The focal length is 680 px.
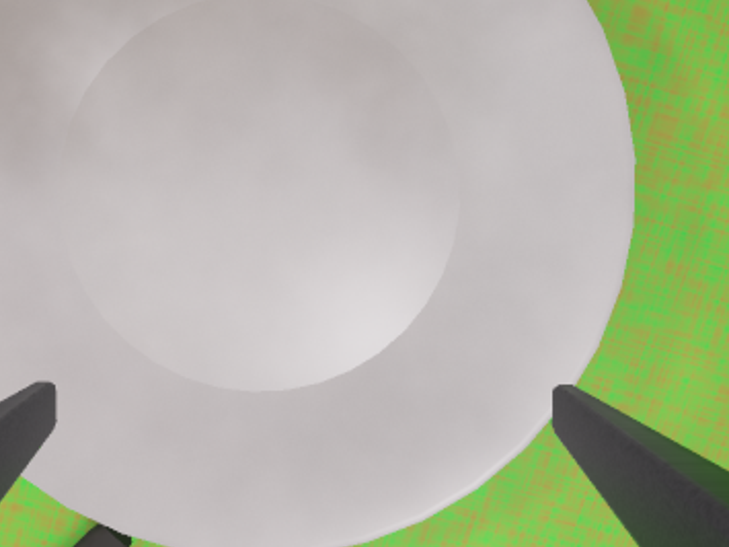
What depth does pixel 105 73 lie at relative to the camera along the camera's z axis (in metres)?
0.218

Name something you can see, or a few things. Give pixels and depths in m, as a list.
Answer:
- plate (257,177): 0.233 m

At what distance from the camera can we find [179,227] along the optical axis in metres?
0.234

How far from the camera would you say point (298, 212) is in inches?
9.37

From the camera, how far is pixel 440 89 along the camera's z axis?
232mm

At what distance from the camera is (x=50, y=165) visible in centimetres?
22.2

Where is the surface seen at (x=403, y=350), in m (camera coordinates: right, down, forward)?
(0.013, 0.027, 0.254)

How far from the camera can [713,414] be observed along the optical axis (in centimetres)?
28.0

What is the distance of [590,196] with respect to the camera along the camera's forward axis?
0.233 meters

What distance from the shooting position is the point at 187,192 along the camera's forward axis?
0.759 feet
